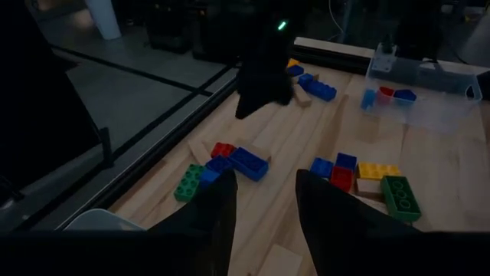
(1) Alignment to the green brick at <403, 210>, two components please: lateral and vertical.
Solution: right 19.9 centimeters, down 14.5 centimeters
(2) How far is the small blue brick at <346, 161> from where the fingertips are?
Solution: about 34.4 centimeters
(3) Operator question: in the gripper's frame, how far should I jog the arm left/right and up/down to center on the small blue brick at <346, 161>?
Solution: right 15.6 centimeters, down 11.9 centimeters
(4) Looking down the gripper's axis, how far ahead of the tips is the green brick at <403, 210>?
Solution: about 18.1 centimeters
